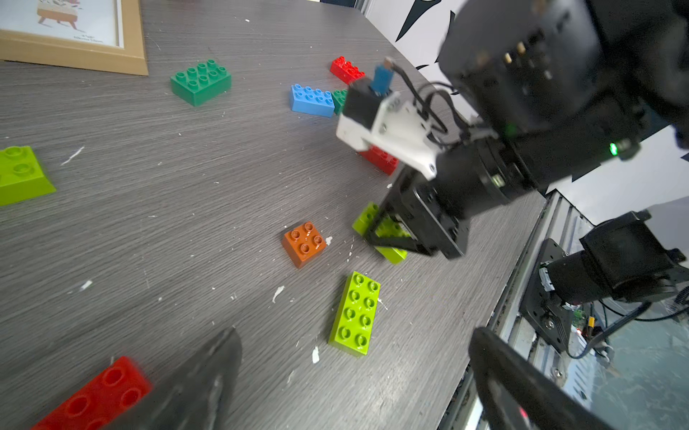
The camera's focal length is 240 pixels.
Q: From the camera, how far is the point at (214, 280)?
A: 8.1 in
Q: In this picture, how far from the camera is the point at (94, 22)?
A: 10.8 in
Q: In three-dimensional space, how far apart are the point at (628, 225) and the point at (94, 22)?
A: 26.0 in
